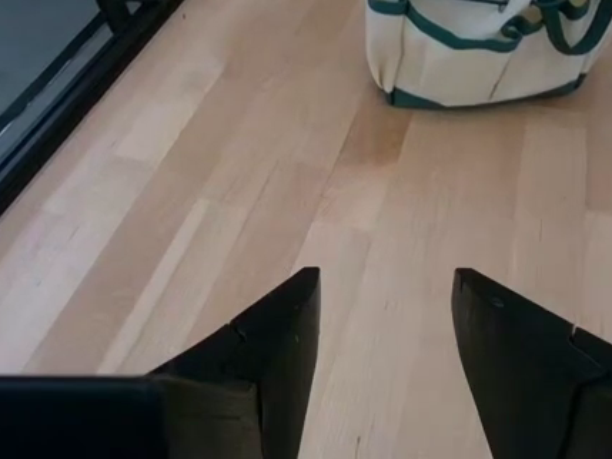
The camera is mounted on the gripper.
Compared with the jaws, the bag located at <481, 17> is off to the right.
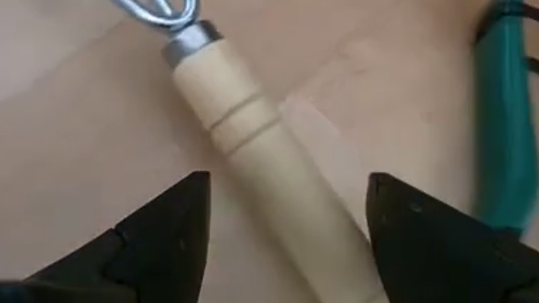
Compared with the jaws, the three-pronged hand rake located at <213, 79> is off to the left.
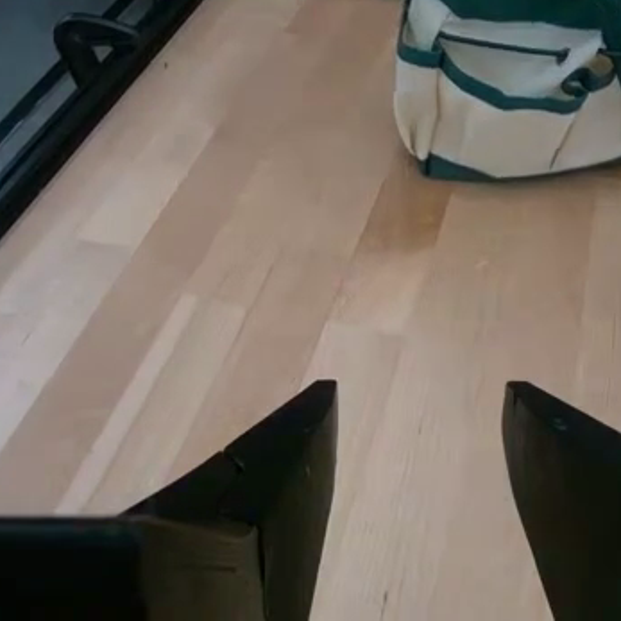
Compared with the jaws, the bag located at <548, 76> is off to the right.
